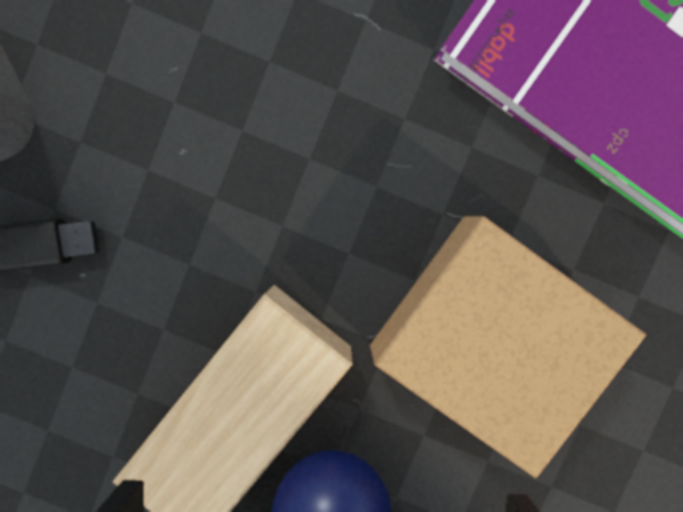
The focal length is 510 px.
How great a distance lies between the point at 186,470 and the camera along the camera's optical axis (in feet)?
0.580

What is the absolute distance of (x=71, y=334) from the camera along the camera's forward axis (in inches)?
7.91

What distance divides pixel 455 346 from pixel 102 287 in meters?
0.135

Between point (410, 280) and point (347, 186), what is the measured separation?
1.73 inches

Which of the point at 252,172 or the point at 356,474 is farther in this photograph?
the point at 252,172

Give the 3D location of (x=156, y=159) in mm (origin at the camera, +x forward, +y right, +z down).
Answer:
(196, -71, -37)

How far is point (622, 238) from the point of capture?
0.651 feet

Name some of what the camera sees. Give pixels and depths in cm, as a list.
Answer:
- box [504, 343]: 17.2 cm
- plug [44, 243]: 18.8 cm
- block [240, 410]: 17.5 cm

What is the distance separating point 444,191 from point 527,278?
0.155 ft

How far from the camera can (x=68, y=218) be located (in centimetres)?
19.8

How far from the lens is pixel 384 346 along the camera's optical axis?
17.8cm

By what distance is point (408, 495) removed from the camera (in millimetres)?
206

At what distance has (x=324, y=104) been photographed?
195 mm

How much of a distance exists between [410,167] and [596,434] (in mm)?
129

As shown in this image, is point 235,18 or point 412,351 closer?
point 412,351

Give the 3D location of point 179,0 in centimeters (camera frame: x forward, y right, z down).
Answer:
(19.2, -6.1, -9.6)

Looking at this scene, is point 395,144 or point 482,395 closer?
point 482,395

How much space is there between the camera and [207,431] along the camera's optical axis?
6.92 inches
